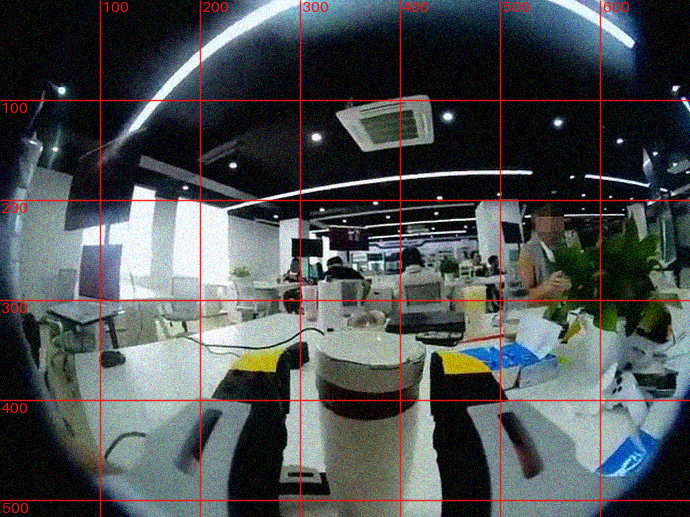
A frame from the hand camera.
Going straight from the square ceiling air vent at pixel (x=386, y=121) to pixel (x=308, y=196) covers 3.45 metres.
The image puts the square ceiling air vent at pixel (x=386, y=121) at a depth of 2.26 metres.
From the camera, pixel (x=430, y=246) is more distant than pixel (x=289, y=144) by 2.36 metres.
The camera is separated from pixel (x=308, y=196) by 5.36 metres.
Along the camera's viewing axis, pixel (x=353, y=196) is 5.50 metres out.
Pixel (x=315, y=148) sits 3.38 metres from the camera.
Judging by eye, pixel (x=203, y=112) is 2.03 metres from the camera.
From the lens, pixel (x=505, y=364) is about 0.34 metres away.
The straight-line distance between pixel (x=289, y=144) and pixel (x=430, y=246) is 4.07 metres.
